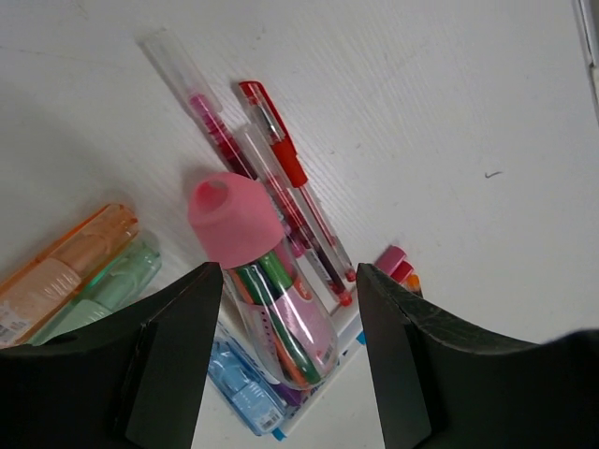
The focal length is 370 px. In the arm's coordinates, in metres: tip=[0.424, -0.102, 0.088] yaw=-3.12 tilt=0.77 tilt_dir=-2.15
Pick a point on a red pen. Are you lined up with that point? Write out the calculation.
Red pen: at (263, 112)
Where the gripper would land if lowered straight down: (256, 247)
Error right in the picture: about 0.020 m
Error up in the picture: about 0.064 m
Picture right, in the arm's axes = (cos(yaw), sin(yaw)) = (cos(-3.12), sin(-3.12)) = (-1.000, -0.022)
Picture up, in the arm's axes = (-sin(yaw), cos(yaw)) = (0.022, -1.000)
Move = error right * picture right + error up * picture up = 0.020 * (-1.000, -0.022) + 0.064 * (0.022, -1.000) = (-0.019, -0.064) m
Goal = tip + move = (0.424, -0.102) + (-0.019, -0.064) = (0.405, -0.166) m
Length of the move = sqrt((-0.019)^2 + (-0.064)^2) = 0.067 m
Lined up (within 0.02 m)? 0.067 >= 0.02, so no
